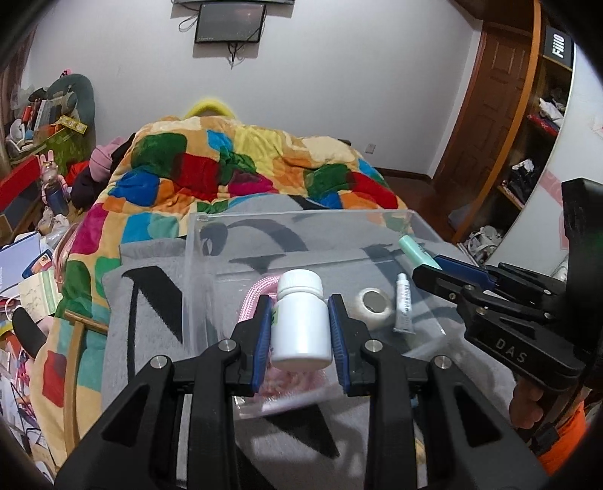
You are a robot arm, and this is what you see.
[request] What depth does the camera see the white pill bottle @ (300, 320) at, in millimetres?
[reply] 96mm from the camera.
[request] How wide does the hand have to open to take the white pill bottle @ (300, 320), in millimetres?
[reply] Approximately 26mm.
